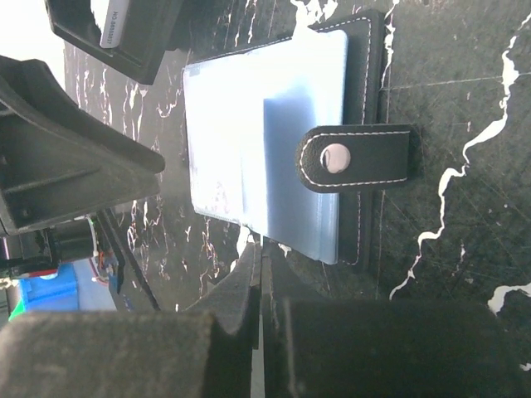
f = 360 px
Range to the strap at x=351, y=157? Maybe 120 millimeters.
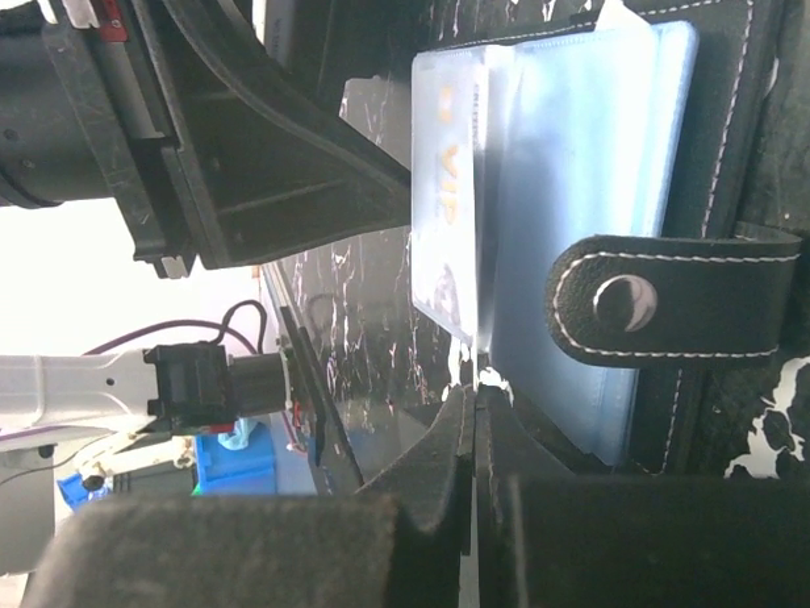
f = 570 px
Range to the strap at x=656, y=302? Maybe 91 millimeters.
